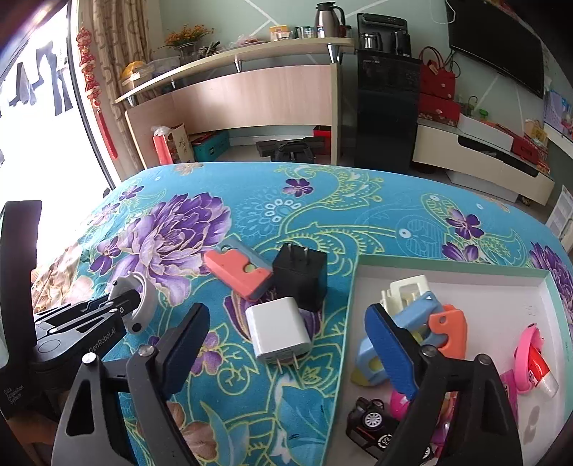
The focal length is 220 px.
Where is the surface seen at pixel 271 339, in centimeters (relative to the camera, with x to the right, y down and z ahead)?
(-1.0, 6.6, 14.7)

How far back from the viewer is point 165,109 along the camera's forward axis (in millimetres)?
1181

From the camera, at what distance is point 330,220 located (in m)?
0.255

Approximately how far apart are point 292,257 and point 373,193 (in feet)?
0.597

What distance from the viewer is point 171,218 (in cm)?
29.7

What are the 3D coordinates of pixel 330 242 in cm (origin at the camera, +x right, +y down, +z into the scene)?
(4.9, -0.5, 23.4)

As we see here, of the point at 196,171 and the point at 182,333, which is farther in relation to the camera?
the point at 196,171

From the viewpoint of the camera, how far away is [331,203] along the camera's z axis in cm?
27.4

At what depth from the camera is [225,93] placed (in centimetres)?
115.2

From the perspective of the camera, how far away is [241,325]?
0.180 meters

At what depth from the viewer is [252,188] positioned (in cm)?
31.8

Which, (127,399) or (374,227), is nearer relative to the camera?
(127,399)

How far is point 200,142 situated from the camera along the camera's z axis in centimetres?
132.9

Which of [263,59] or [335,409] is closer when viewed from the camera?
[335,409]

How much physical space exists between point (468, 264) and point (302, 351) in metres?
0.177

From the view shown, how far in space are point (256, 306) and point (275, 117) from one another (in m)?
1.376

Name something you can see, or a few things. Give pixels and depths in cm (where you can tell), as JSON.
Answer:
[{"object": "black cabinet", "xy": [387, 108], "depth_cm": 85.4}, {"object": "low TV stand", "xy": [484, 161]}, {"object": "wooden desk", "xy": [251, 93], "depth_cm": 113.0}, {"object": "black plug adapter", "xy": [301, 274], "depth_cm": 15.8}, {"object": "toy car", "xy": [372, 423], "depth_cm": 8.8}, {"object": "white tray", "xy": [501, 287]}]

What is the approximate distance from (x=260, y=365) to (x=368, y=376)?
82 mm
